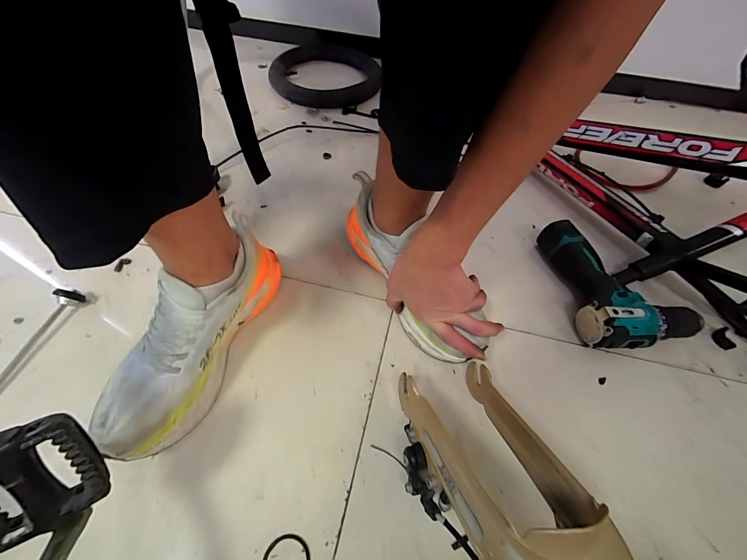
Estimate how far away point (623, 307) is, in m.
0.434
